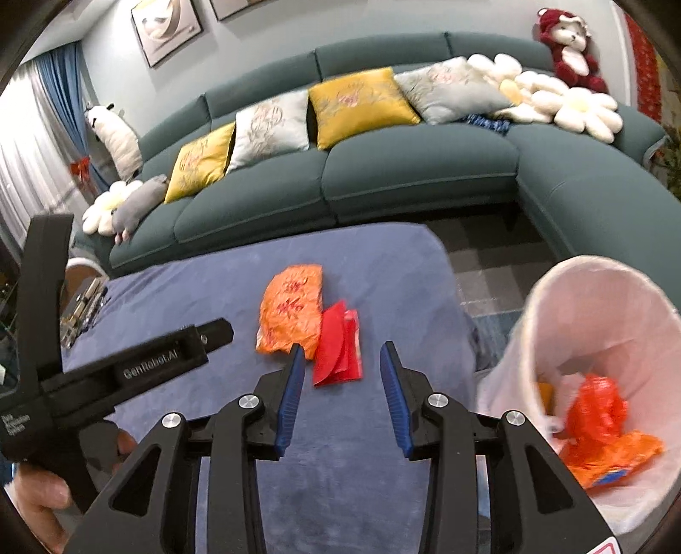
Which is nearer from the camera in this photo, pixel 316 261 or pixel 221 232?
pixel 316 261

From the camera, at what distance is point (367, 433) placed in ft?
0.719

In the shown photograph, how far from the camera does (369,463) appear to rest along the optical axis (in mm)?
198

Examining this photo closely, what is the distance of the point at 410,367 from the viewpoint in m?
0.255

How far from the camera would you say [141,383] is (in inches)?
3.22

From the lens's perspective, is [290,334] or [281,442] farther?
[290,334]

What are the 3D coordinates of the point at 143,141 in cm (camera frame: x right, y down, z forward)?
(-146.8, -107.1, 131.1)

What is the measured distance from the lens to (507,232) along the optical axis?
3.108ft

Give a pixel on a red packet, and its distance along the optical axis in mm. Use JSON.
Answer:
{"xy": [338, 350], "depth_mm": 264}

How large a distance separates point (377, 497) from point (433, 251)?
31.4cm

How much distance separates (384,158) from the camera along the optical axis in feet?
2.587

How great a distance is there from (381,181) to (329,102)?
1.766 feet

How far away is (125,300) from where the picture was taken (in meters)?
0.525

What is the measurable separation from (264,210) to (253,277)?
1.822 ft

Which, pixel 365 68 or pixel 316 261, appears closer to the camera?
pixel 316 261

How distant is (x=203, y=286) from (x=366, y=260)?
31.3cm

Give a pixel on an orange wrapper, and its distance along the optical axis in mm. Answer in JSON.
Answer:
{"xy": [293, 307], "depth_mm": 318}

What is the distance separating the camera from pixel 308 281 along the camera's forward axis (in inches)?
13.53

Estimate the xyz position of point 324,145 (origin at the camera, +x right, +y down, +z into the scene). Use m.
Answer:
(-0.073, -0.596, 1.000)
